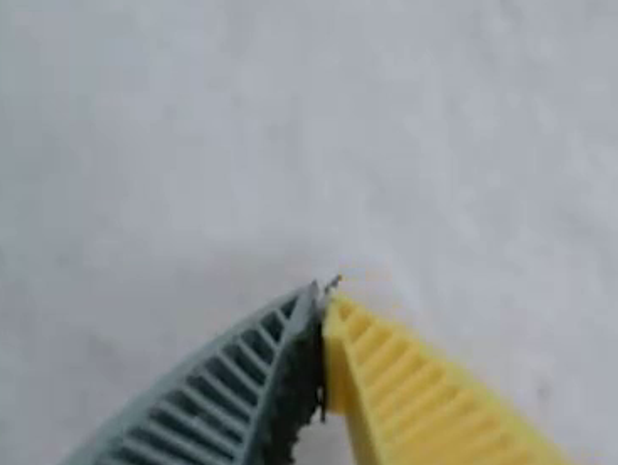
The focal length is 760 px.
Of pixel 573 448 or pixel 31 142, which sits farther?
pixel 31 142

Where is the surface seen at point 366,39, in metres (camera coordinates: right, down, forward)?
(0.011, -0.038, 0.146)

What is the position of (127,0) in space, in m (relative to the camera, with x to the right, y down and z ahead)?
(-0.038, -0.048, 0.159)

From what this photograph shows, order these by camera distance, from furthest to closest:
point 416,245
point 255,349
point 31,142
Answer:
point 31,142 → point 416,245 → point 255,349

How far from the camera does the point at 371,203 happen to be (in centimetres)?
14.2

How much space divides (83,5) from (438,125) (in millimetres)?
80

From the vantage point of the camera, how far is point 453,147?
0.456ft

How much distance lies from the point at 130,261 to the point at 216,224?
0.061ft

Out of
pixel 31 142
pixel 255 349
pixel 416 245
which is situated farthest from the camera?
pixel 31 142

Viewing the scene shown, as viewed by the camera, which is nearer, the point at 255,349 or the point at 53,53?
the point at 255,349

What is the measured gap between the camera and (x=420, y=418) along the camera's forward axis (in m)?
0.101

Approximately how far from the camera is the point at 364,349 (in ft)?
0.379

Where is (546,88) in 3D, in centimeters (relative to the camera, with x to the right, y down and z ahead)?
(4.4, -2.6, 13.6)

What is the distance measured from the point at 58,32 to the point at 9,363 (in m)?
0.068

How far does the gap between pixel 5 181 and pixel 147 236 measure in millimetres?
34

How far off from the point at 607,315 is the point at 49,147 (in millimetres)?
113

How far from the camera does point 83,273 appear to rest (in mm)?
155

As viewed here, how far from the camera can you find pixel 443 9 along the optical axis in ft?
0.467

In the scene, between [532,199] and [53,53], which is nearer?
[532,199]

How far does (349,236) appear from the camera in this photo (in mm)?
142

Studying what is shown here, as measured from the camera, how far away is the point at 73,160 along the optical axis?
0.158m

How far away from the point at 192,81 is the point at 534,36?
6.8 centimetres

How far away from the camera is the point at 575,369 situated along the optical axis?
0.427ft
